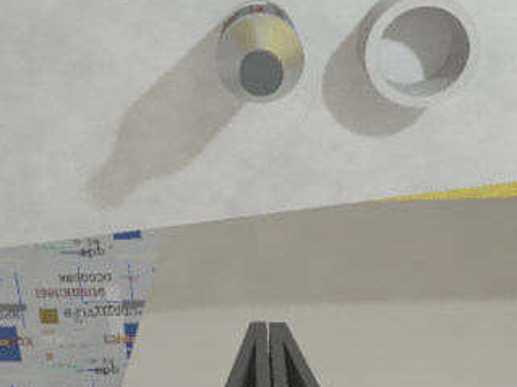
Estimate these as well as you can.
jaw tip to the bottle distance - 0.299 m
